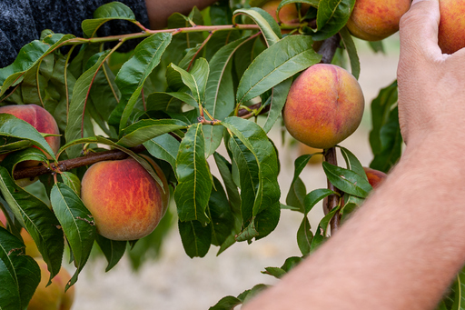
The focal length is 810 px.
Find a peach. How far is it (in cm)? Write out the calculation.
Pixel: (123, 199)
Edge pixels: (88, 168), (154, 227)
Apparent size = √((154 − 88)² + (227 − 168)²) = 89 px
Physical size ≈ 7.0 cm
Distance = focal length × physical size ÷ apparent size = 810 × 7.0 ÷ 89 = 63.7 cm
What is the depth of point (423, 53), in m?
0.616
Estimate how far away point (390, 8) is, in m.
0.683
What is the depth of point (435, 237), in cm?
53.0
